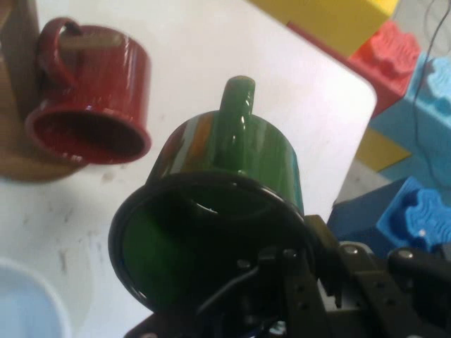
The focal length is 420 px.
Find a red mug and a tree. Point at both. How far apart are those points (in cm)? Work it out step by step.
Red mug: at (91, 98), depth ≈ 31.7 cm
Tree: at (18, 77), depth ≈ 32.5 cm
Offset across the image ≈ 6.0 cm
Depth offset = 32.5 − 31.7 = 0.8 cm
Straight-line distance = √(offset across the image² + depth offset²) = √(6.0² + 0.8²) = 6.1 cm
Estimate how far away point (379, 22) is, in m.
0.846
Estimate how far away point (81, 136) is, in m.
0.387
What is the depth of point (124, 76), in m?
0.344
